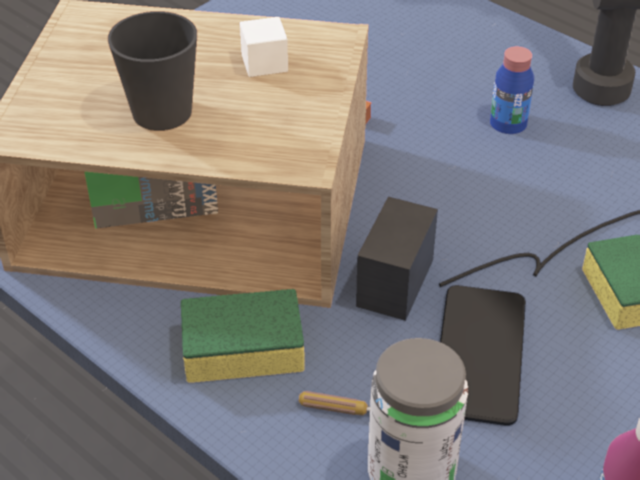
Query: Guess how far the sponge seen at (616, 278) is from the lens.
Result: 107.7 cm
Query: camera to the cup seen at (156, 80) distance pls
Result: 100.4 cm
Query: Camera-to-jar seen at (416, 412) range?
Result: 85.3 cm
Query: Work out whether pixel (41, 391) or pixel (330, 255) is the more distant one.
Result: pixel (41, 391)
